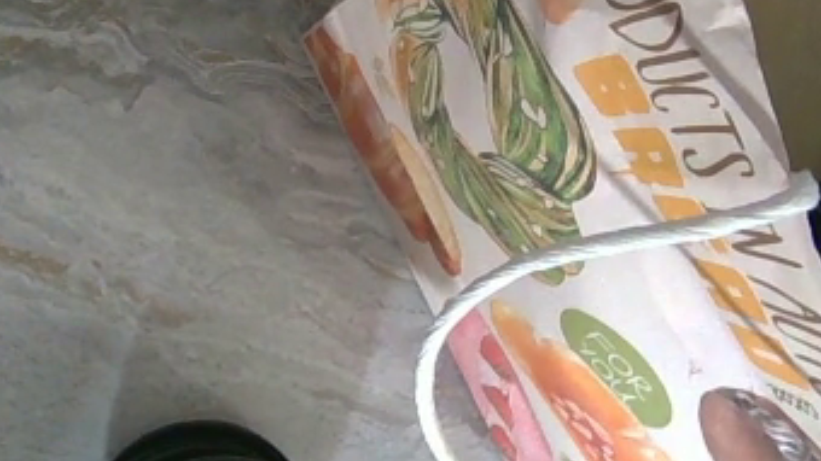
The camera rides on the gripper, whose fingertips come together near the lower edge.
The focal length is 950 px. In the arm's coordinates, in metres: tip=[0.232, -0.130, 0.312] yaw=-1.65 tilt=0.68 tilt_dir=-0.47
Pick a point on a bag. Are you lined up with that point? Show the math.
Bag: pixel (546, 88)
Going straight down, the gripper lands at: (121, 311)
Offset right in the image ≈ 0.078 m
Offset up in the image ≈ 0.057 m
Image right, in the arm's axes = (cos(yaw), sin(yaw)) = (cos(-1.65), sin(-1.65)) = (-0.079, -0.997)
Image up, in the arm's axes = (-sin(yaw), cos(yaw)) = (0.997, -0.079)
Move = offset right · image right + offset up · image up = 0.078 · (-0.079, -0.997) + 0.057 · (0.997, -0.079) = (0.051, -0.082) m
Goal = tip + move = (0.232, -0.130) + (0.051, -0.082) = (0.283, -0.212) m
Length of the move = √(0.051² + (-0.082)²) = 0.097 m
Lined up (within 0.02 m)? 0.097 ≥ 0.02, so no
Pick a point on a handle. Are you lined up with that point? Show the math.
Handle: pixel (798, 196)
Going straight down, the gripper lands at: (121, 311)
Offset right in the image ≈ 0.086 m
Offset up in the image ≈ 0.028 m
Image right, in the arm's axes = (cos(yaw), sin(yaw)) = (cos(-1.65), sin(-1.65)) = (-0.079, -0.997)
Image up, in the arm's axes = (-sin(yaw), cos(yaw)) = (0.997, -0.079)
Move = offset right · image right + offset up · image up = 0.086 · (-0.079, -0.997) + 0.028 · (0.997, -0.079) = (0.021, -0.088) m
Goal = tip + move = (0.232, -0.130) + (0.021, -0.088) = (0.253, -0.218) m
Length of the move = √(0.021² + (-0.088)²) = 0.090 m
Lined up (within 0.02 m)? 0.090 ≥ 0.02, so no
